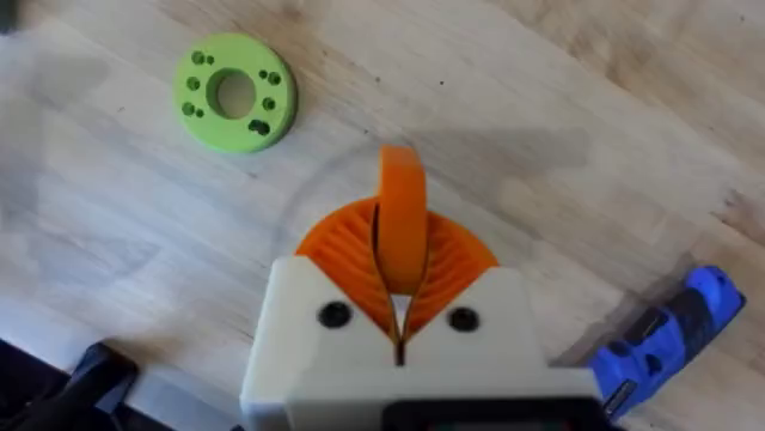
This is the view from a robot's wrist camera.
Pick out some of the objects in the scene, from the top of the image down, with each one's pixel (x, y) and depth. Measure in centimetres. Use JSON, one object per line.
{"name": "green plastic ring", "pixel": [200, 71], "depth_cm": 32.2}
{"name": "blue and black tool", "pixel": [630, 369], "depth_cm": 33.4}

